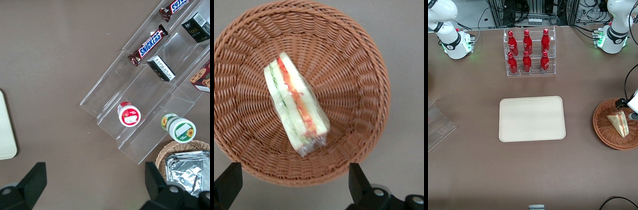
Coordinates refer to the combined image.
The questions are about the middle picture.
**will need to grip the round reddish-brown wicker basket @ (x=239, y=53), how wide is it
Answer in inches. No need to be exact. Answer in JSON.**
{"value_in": 11}

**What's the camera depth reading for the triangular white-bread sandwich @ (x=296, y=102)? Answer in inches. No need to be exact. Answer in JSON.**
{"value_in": 9}

